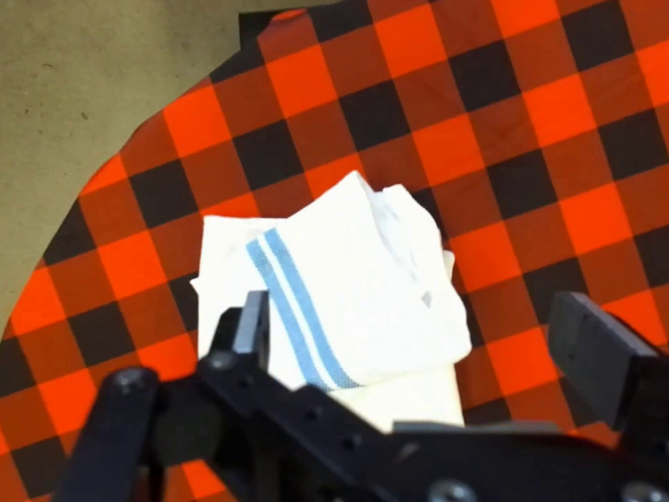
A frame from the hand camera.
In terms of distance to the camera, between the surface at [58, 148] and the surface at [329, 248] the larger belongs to the surface at [58, 148].
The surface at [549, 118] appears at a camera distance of 364 mm.
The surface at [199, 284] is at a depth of 364 mm.
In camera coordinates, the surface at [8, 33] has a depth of 1056 mm.
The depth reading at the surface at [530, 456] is 92 mm.
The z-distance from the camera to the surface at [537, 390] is 376 mm.
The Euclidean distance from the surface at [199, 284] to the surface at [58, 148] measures 907 mm.
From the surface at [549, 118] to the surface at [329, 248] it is 181 mm.
